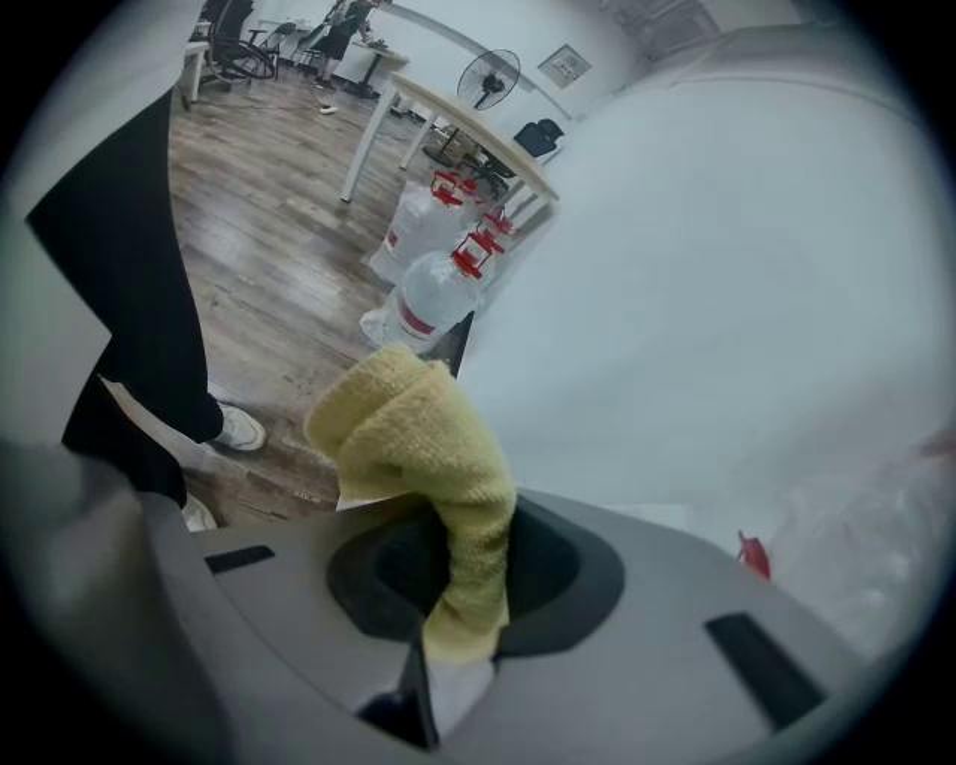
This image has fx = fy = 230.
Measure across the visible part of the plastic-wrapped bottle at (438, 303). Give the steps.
Actual span ≈ 23.7 cm
Edges: (408, 271), (456, 322)
Span in pixels = √((456 − 408)² + (322 − 271)²) = 70 px
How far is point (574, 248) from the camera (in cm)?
73.5
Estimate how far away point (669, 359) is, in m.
0.33
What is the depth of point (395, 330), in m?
0.85
